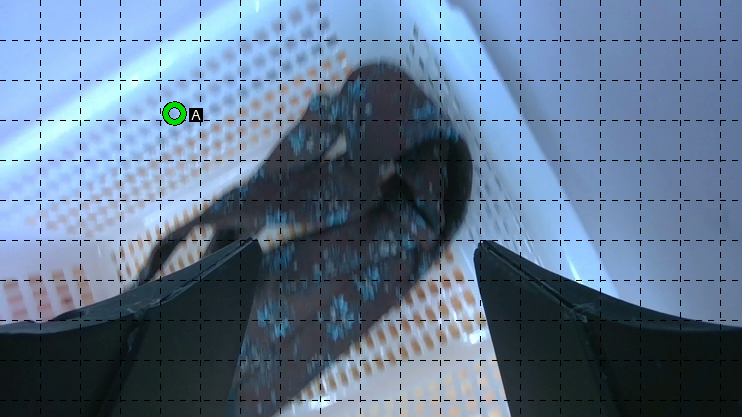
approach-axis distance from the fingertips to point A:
4.5 in
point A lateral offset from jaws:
4.8 in left
